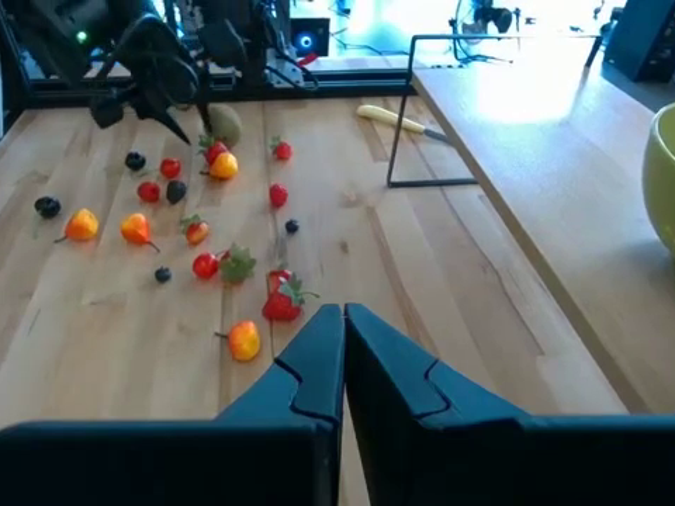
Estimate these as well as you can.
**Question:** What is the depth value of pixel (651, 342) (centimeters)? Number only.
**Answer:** 22.8

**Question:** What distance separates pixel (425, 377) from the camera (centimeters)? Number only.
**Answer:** 7.1

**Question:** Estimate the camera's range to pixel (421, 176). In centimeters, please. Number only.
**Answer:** 59.4

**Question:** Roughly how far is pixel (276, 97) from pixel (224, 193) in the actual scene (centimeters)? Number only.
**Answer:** 27.2

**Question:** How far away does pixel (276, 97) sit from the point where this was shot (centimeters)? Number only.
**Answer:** 74.3

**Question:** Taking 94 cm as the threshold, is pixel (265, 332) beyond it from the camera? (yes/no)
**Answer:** no

